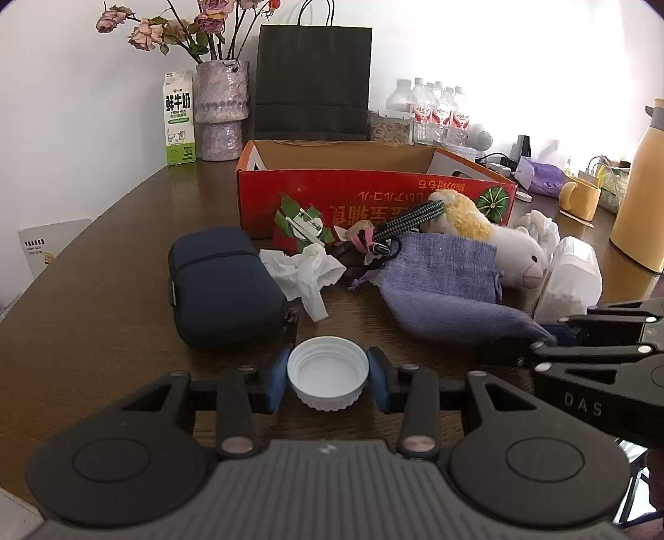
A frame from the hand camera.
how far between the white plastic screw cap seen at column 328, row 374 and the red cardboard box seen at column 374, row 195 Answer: 214 mm
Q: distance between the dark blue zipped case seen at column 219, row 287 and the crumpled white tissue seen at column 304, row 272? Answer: 61 mm
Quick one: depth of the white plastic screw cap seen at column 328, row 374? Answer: 143 mm
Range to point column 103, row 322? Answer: 195 mm
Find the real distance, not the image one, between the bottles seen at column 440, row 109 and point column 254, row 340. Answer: 790 mm
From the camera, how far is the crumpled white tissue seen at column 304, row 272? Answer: 218 mm
